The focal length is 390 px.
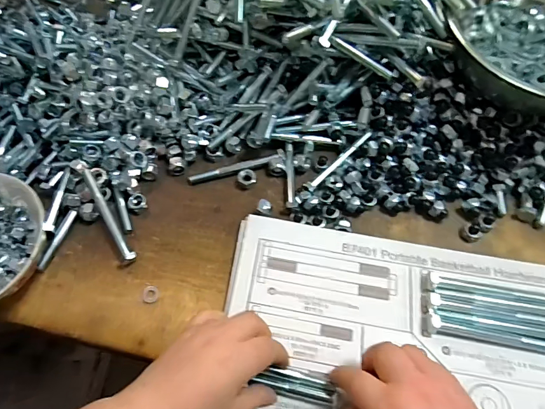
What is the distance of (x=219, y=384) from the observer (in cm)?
26.5

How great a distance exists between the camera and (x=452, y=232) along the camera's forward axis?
0.41 meters

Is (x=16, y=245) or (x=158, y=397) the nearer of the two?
(x=158, y=397)

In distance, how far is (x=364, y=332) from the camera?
0.34 m

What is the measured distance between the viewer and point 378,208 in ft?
1.36

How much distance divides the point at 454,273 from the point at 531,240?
0.10 metres

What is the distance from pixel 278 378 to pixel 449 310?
6.34 inches

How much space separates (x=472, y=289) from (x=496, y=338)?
0.141ft

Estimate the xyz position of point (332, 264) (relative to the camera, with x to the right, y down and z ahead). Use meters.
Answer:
(0.056, 0.056, 0.374)

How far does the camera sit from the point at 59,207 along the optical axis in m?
0.39

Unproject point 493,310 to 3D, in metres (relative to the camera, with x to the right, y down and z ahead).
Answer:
(0.191, 0.092, 0.356)

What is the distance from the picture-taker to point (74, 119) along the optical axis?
16.18 inches

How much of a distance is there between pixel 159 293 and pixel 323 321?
15.0 cm

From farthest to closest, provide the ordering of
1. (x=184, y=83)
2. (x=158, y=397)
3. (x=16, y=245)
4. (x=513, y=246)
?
(x=184, y=83) → (x=513, y=246) → (x=16, y=245) → (x=158, y=397)

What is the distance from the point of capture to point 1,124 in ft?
1.41

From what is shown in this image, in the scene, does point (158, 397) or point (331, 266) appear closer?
point (158, 397)

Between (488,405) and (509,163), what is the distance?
0.23 metres

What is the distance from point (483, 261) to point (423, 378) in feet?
0.55

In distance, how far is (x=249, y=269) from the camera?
14.32 inches

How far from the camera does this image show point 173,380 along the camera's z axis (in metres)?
0.26

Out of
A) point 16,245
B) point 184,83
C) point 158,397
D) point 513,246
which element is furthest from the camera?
point 184,83

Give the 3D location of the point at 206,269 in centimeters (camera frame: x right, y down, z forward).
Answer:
(-6.4, 6.3, 37.9)

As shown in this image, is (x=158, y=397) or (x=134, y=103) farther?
(x=134, y=103)
